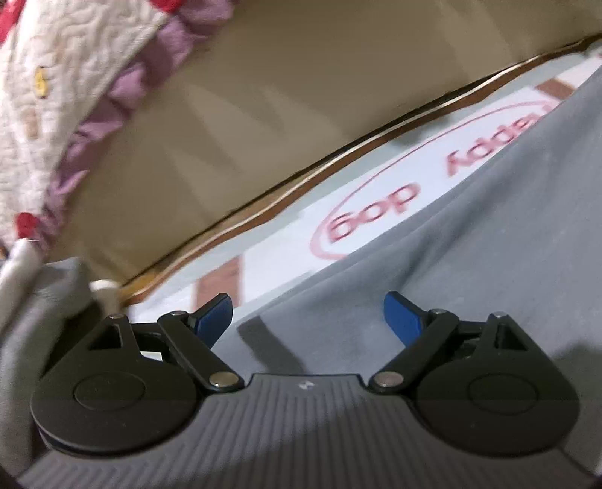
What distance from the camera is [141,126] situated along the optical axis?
0.268 m

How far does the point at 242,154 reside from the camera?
312 millimetres

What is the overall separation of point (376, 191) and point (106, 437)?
0.833 ft

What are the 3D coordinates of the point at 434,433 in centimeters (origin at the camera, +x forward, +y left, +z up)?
(4.3, -2.6, -3.9)

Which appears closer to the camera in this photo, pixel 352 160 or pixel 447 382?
pixel 447 382

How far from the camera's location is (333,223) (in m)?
0.252

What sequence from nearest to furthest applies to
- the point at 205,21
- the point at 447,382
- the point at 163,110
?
the point at 447,382
the point at 205,21
the point at 163,110

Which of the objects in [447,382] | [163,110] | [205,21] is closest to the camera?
[447,382]

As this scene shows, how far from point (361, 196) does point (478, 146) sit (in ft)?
0.409

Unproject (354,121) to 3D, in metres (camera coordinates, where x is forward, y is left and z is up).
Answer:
(0.292, -0.056, 0.135)

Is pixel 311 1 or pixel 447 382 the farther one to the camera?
pixel 311 1

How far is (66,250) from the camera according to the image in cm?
36.9

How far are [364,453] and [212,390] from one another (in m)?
0.039

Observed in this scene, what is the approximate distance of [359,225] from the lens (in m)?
0.233

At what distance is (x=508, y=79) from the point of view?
241 millimetres

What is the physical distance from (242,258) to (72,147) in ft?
0.878

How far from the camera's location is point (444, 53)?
233mm

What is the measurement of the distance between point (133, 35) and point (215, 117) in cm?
13.9

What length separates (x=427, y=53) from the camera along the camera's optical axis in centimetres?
23.5

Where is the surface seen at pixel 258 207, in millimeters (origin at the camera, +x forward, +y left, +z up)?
(344, 58, 44)

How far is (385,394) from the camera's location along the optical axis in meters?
0.059

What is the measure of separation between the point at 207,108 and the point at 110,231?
0.252 meters
